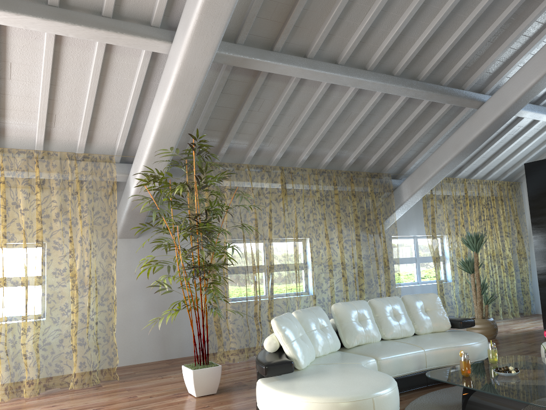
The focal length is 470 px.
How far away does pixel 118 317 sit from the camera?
6.16 metres

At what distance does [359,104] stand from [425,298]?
261 cm

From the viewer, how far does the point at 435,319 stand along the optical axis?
507cm

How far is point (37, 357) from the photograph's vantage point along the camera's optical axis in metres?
13.7

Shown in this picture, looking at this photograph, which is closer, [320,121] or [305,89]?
[305,89]

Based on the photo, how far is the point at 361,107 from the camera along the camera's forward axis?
6254 millimetres

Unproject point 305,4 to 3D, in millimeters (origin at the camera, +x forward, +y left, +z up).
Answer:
(4656, -318, 1971)

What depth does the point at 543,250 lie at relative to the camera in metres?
7.32

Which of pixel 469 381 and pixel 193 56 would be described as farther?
pixel 193 56

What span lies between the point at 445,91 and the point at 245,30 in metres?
2.95

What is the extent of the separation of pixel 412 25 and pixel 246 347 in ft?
22.5

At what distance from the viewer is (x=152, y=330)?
20.8 feet

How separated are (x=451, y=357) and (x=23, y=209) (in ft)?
34.5

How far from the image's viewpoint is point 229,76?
5177mm

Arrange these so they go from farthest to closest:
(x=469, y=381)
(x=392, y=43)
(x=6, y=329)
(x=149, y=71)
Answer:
1. (x=6, y=329)
2. (x=392, y=43)
3. (x=149, y=71)
4. (x=469, y=381)

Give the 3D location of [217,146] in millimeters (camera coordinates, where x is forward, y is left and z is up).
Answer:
(6138, 716, 765)

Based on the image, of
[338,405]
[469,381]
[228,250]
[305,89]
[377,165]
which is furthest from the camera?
[228,250]

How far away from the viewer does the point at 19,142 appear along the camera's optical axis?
17.0 feet

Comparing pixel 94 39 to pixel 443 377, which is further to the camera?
pixel 94 39

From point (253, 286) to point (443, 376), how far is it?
7945 millimetres

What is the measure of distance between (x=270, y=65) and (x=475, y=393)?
11.4 feet

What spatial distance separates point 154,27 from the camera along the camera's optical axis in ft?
14.2

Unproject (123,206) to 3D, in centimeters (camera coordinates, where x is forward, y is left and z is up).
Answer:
(591, 187, -2)
